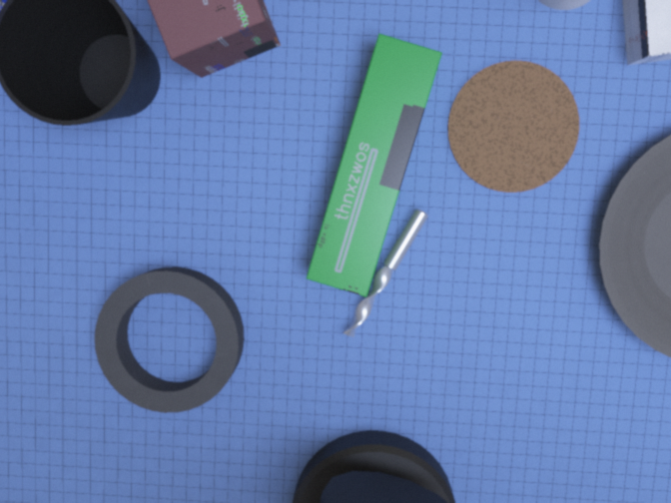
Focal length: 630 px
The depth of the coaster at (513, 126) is eighteen inches.
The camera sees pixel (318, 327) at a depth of nineteen inches.
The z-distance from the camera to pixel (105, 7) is sixteen inches.
